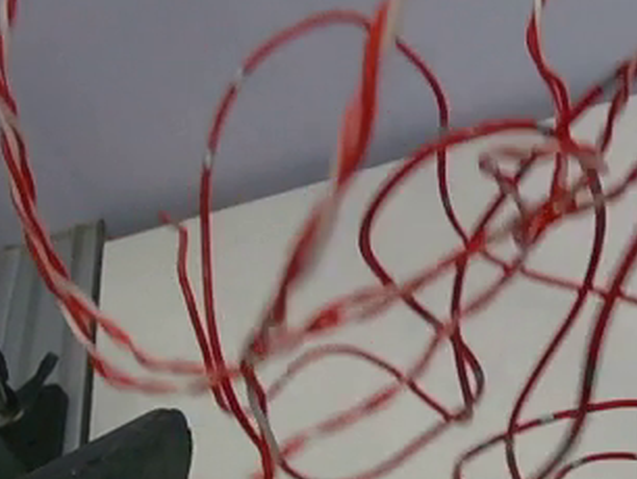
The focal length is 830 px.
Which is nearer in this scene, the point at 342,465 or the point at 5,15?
the point at 342,465

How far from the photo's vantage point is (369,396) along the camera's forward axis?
0.48m

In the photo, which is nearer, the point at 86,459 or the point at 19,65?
the point at 86,459

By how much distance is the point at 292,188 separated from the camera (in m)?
0.72

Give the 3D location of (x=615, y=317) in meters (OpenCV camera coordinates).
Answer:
(0.182, 0.047, 0.484)

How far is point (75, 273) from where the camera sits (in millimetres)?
658

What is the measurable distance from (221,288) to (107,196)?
0.503ft

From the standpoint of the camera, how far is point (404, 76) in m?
0.67

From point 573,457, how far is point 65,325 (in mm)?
372

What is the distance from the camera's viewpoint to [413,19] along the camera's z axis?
25.48 inches

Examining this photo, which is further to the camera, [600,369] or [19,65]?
[19,65]

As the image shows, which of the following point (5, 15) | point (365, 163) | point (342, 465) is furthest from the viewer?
point (365, 163)

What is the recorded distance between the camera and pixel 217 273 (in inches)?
24.45

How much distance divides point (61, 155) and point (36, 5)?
115mm

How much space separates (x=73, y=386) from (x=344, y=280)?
0.624ft

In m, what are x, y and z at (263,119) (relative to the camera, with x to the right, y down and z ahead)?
(-0.041, -0.094, 0.678)

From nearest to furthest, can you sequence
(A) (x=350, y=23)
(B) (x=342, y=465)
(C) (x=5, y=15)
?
1. (B) (x=342, y=465)
2. (C) (x=5, y=15)
3. (A) (x=350, y=23)

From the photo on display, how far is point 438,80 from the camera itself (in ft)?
2.21

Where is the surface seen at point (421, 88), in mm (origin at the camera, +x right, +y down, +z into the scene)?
(85, -122, 679)

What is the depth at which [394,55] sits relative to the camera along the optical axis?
661mm

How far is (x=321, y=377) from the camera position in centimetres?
50.8

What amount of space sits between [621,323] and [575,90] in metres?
0.28

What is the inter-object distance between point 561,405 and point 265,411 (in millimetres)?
173
